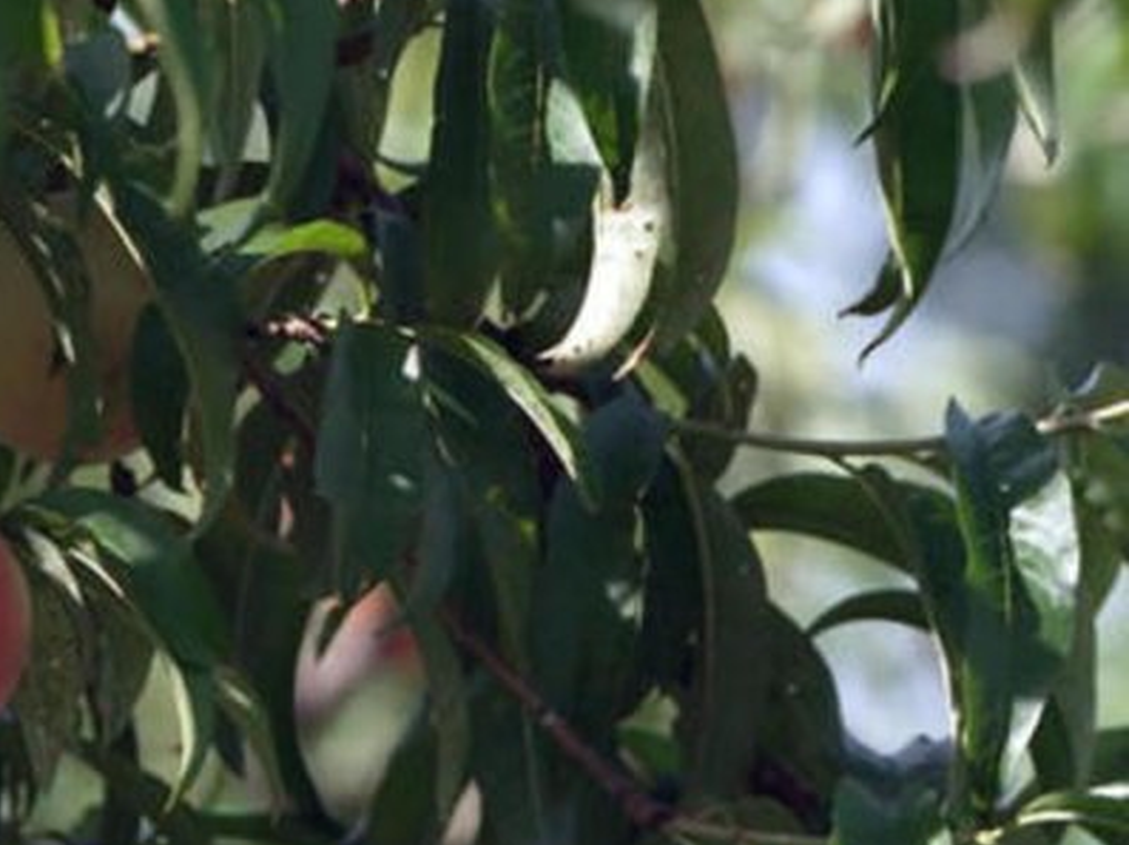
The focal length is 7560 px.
- the green leaf at x=1002, y=590 depth (from camera): 5 feet
